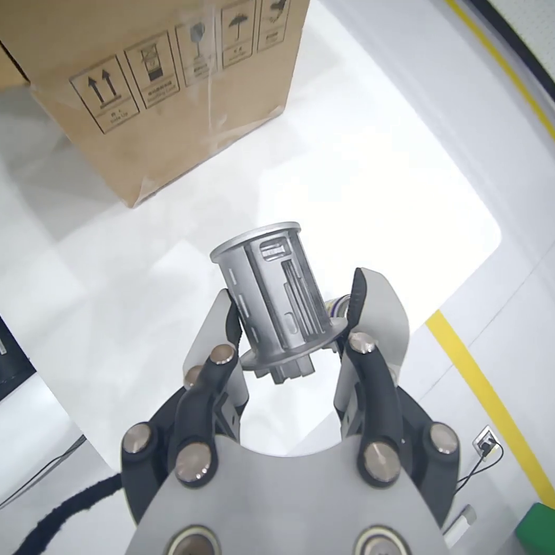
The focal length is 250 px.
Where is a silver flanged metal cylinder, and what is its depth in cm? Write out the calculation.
Position in the image: (264, 266)
Edge pixels: (258, 228), (303, 375)
Size in pixels = sqrt((303 - 258)^2 + (375 - 228)^2) = 154 px
Actual size ≈ 6.4 cm
Distance = focal length * actual size / size in pixels = 250 * 6.4 / 154 = 10.4 cm
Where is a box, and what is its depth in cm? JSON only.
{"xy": [152, 87], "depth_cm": 18.5}
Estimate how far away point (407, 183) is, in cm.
36.8
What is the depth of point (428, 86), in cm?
130.3
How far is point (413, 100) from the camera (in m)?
1.26
